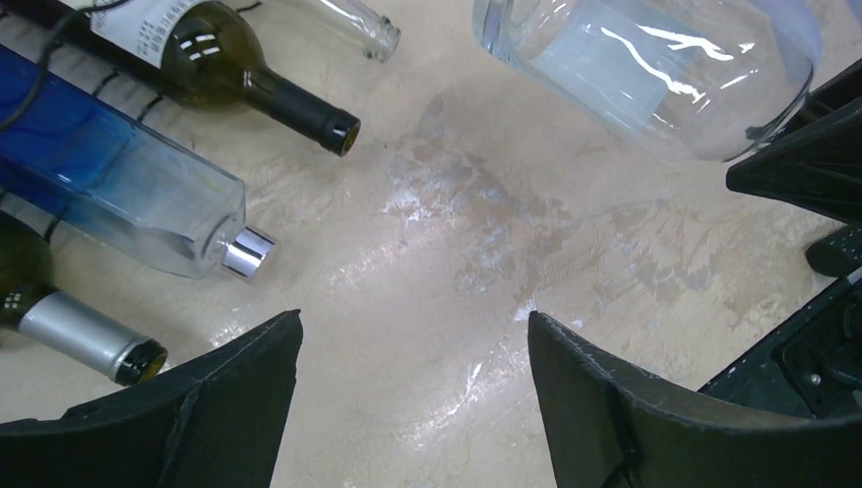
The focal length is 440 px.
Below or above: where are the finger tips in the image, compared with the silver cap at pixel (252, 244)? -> below
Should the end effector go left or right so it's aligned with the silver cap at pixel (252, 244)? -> left
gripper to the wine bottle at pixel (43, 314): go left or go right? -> left
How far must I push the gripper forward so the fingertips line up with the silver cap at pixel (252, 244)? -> 10 cm
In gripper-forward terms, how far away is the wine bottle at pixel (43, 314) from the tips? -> 5 cm
